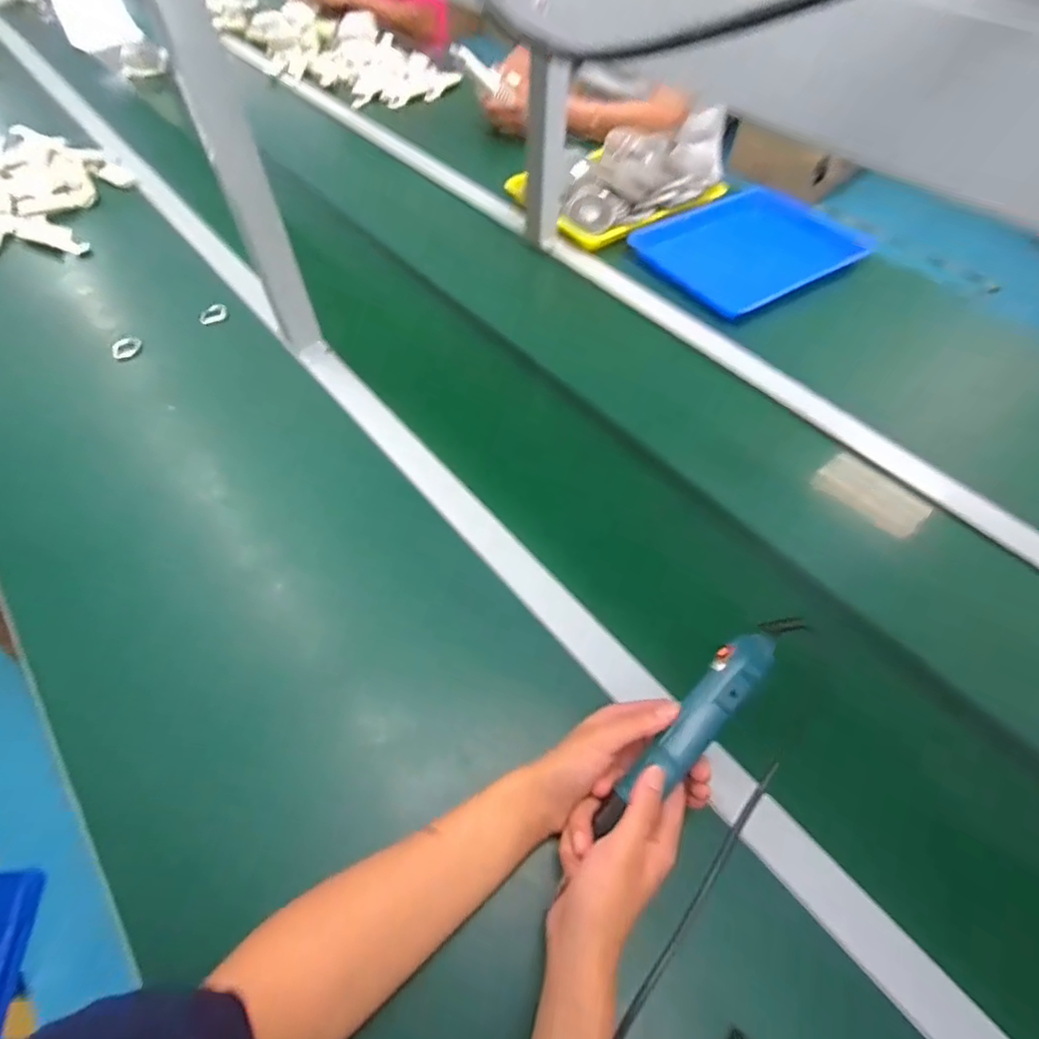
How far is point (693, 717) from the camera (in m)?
0.40
